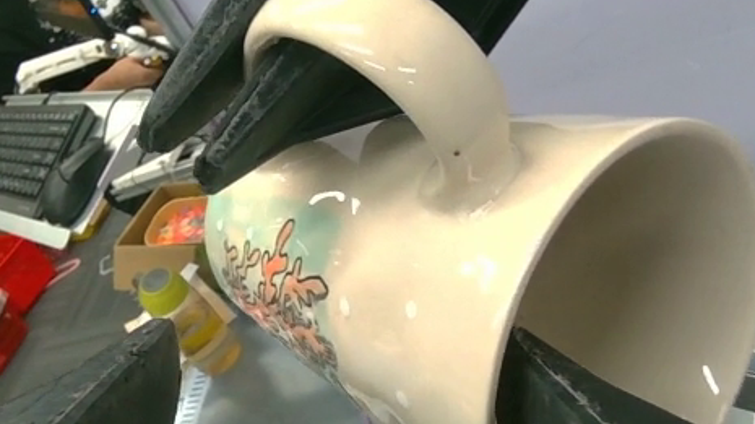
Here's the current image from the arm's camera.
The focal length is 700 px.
<question>How far sideways must you move the gripper to be aligned with the cream mug seen at (450,226) in metres?</question>
<answer>right 0.022 metres</answer>
<question>tool tip to the handle seen at (340,8), distance please
Answer in metres.</question>
<answer>0.066 metres</answer>
